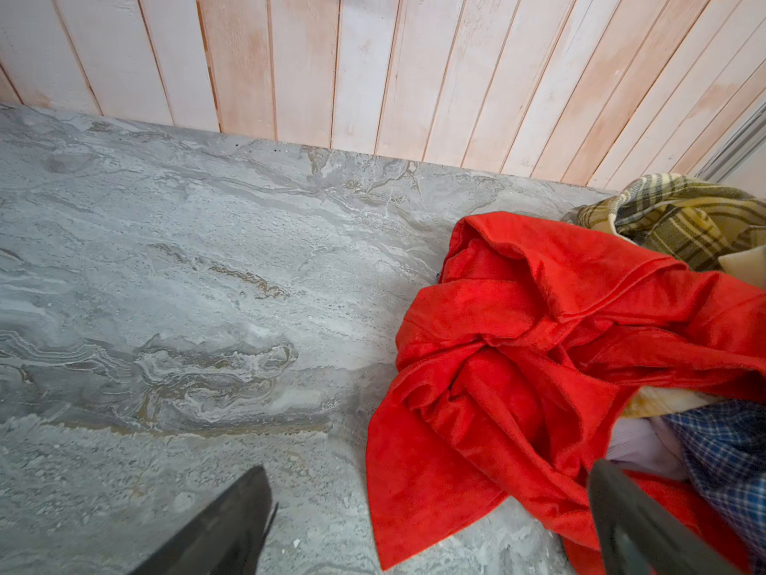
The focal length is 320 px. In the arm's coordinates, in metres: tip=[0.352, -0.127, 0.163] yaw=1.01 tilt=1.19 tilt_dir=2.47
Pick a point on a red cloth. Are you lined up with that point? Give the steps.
Red cloth: at (560, 316)
Spot straight below the gripper: (362, 543)
Error right in the image ≈ 0.094 m
Error up in the image ≈ 0.095 m
Image right, in the arm's axes = (cos(yaw), sin(yaw)) = (cos(1.01), sin(1.01)) = (0.532, 0.847)
Image up, in the arm's axes = (-sin(yaw), cos(yaw)) = (-0.847, 0.532)
Move = error right * image right + error up * image up = 0.094 * (0.532, 0.847) + 0.095 * (-0.847, 0.532) = (-0.030, 0.130) m
New position = tip + move = (0.352, -0.127) + (-0.030, 0.130) = (0.322, 0.003) m
Length of the move = sqrt((-0.030)^2 + 0.130^2) = 0.133 m
Lined up (within 0.02 m)? 0.133 >= 0.02, so no
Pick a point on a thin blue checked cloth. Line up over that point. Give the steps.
Thin blue checked cloth: at (749, 486)
Spot straight below the gripper: (362, 543)
Error right in the image ≈ 0.181 m
Error up in the image ≈ 0.013 m
Image right, in the arm's axes = (cos(yaw), sin(yaw)) = (cos(1.01), sin(1.01)) = (0.532, 0.847)
Image up, in the arm's axes = (-sin(yaw), cos(yaw)) = (-0.847, 0.532)
Move = error right * image right + error up * image up = 0.181 * (0.532, 0.847) + 0.013 * (-0.847, 0.532) = (0.085, 0.160) m
New position = tip + move = (0.352, -0.127) + (0.085, 0.160) = (0.437, 0.033) m
Length of the move = sqrt(0.085^2 + 0.160^2) = 0.181 m
Lined up before the move (within 0.02 m)? 0.181 >= 0.02, so no
